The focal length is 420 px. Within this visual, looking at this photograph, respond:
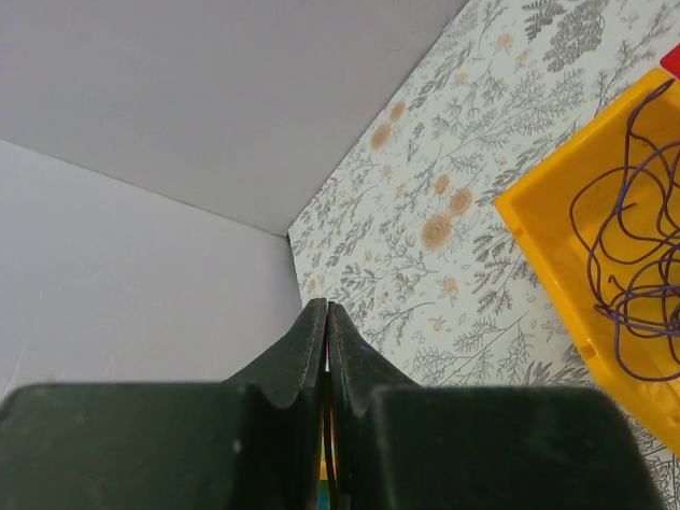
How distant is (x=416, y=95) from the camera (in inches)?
21.77

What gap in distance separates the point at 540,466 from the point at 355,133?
0.634 m

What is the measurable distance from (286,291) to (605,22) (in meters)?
0.520

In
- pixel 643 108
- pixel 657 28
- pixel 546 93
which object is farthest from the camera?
pixel 546 93

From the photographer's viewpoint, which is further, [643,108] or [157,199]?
[157,199]

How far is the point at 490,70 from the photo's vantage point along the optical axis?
0.460m

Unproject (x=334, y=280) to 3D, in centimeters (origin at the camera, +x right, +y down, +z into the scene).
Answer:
(-0.8, 3.5, 58.3)

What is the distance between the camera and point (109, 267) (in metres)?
0.516

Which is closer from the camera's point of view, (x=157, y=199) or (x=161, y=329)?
(x=161, y=329)

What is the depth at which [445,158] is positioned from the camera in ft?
1.564

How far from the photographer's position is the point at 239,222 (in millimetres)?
707

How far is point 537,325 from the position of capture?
1.106 feet

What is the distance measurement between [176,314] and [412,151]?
36.4cm

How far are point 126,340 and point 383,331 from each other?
29.6 cm

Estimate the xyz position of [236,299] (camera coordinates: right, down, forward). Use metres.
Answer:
(-0.152, 0.065, 0.613)

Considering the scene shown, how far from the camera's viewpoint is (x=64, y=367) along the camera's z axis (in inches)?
16.57

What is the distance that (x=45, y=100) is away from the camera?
0.500 metres

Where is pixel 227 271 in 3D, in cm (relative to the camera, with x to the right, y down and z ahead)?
(-16.9, 2.5, 63.2)

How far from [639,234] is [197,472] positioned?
0.343 meters

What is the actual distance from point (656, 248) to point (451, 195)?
209mm

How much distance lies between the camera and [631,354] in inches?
9.24

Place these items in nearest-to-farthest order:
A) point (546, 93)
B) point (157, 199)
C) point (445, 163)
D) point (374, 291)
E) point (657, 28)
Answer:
point (657, 28), point (546, 93), point (445, 163), point (374, 291), point (157, 199)

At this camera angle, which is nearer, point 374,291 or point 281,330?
point 374,291
